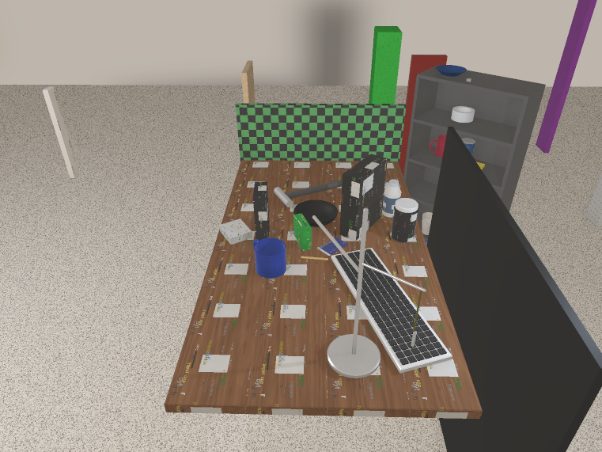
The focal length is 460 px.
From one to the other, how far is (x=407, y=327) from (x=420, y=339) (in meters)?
0.046

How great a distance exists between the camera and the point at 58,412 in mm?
1945

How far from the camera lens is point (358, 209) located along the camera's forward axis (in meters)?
1.372

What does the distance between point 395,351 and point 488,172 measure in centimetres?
155.4

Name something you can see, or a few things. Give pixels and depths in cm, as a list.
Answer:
- keyboard (392, 314): 114.0 cm
- box (236, 231): 143.4 cm

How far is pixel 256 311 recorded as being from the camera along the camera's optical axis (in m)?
1.176

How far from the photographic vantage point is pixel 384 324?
111.7cm

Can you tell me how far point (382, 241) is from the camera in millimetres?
1431

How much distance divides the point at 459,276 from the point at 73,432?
1642 millimetres

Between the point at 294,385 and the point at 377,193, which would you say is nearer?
the point at 294,385

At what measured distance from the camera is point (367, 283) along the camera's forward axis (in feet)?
4.065

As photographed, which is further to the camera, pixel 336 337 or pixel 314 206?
pixel 314 206

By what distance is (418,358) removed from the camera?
3.359 ft

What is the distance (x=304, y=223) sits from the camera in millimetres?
1370

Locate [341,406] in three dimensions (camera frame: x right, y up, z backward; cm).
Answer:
(8.3, -37.0, -94.4)

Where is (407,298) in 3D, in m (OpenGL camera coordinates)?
(0.276, -0.188, -1.191)

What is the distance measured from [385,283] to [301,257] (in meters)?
0.262

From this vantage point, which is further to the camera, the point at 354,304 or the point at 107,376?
the point at 107,376
